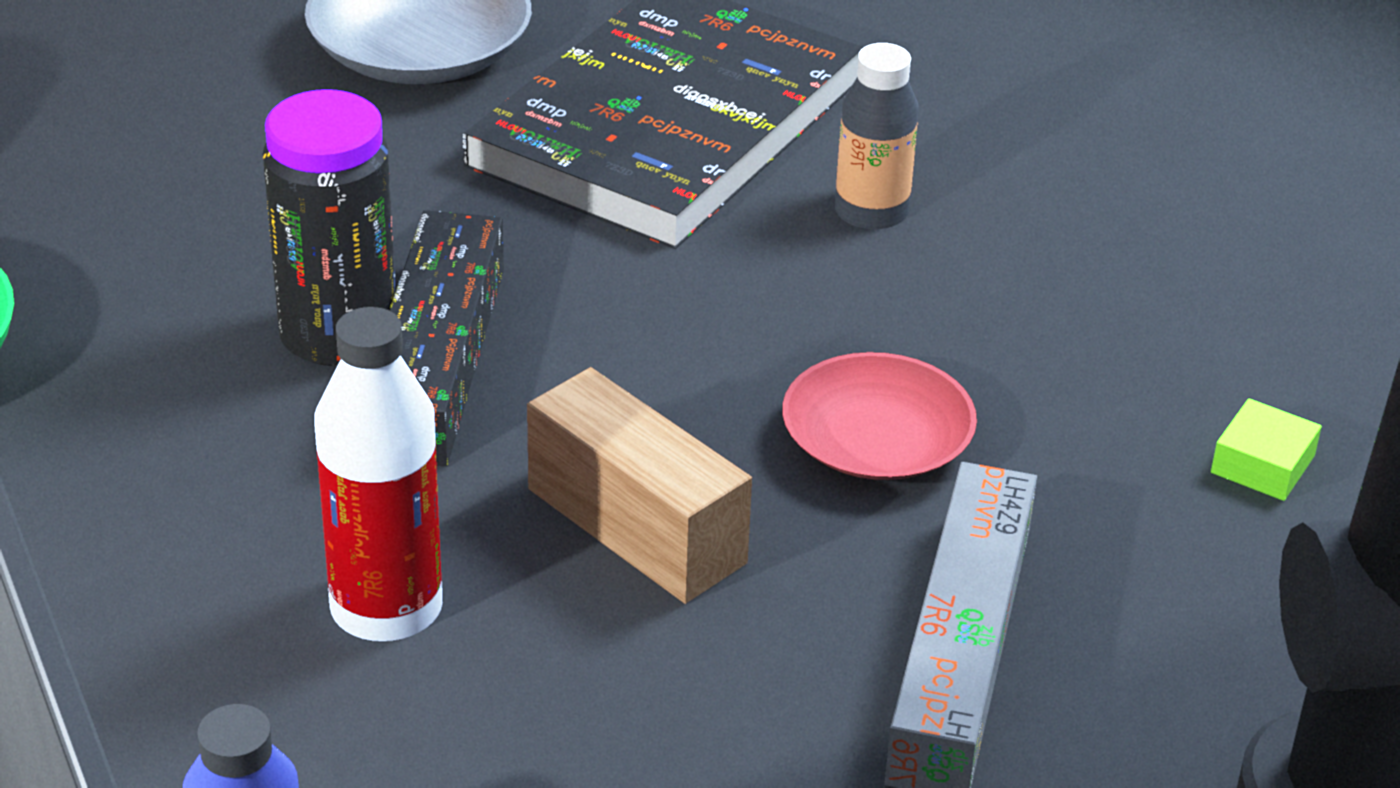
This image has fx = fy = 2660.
- camera proximity point 776,349 vs the box @ 961,631: the box @ 961,631
- lens-to-point 415,61 distance: 1.71 m
- point 737,141 depth from viewpoint: 1.61 m
- the bottle @ 877,140 depth estimate: 1.55 m
- depth of the block @ 639,484: 1.32 m
- est. distance the box @ 961,631 to the bottle @ 877,140: 0.39 m
- camera-to-point 990,47 distance: 1.75 m
- range to point 394,173: 1.62 m
